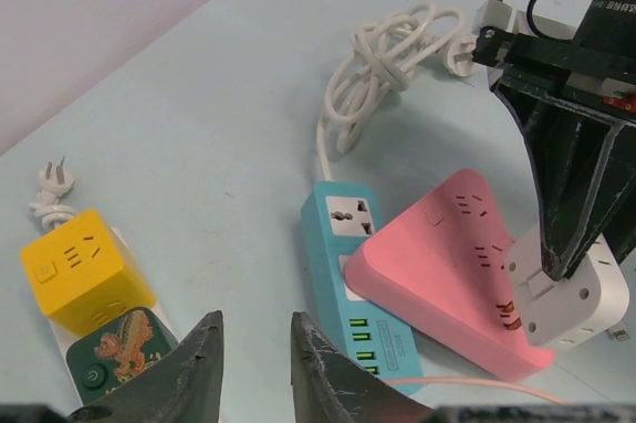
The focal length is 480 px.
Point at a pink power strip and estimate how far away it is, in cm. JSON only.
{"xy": [425, 267], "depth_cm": 30.1}
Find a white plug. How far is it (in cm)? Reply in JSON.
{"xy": [572, 308], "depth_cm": 23.2}
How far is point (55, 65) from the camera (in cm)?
48.8
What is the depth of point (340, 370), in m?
0.096
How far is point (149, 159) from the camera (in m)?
0.458
